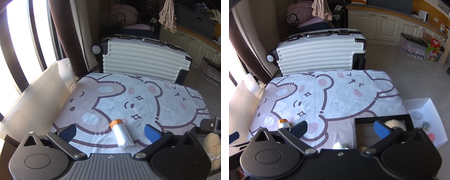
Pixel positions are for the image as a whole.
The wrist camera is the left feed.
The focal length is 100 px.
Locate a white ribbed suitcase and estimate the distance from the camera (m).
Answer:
[143,61], 0.465 m

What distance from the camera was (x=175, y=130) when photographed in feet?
1.038

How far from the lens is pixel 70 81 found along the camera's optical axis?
1.679 ft

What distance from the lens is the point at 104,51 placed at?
1.529 ft

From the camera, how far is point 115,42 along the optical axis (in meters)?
0.426

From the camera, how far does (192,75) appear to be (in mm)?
950

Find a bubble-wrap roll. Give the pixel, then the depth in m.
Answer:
(34,105), 0.306 m

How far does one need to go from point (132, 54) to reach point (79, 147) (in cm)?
45.0

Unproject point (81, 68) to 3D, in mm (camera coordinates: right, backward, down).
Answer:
(-160, -544, -183)

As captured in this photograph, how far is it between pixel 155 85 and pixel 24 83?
0.588m

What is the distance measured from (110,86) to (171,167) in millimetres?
450

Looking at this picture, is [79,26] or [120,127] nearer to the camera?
[120,127]

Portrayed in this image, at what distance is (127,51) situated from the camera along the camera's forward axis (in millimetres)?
445

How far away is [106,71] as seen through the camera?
1.816 feet

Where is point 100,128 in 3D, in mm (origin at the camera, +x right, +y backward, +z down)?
(-33, -337, 92)

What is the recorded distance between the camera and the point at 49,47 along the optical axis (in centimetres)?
41.6

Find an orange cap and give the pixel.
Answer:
(116, 122)

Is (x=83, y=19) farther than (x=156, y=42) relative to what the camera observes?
No

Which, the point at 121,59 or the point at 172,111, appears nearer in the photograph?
the point at 172,111

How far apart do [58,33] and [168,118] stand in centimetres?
58.8

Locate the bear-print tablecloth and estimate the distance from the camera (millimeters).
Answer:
(138, 99), 421 millimeters
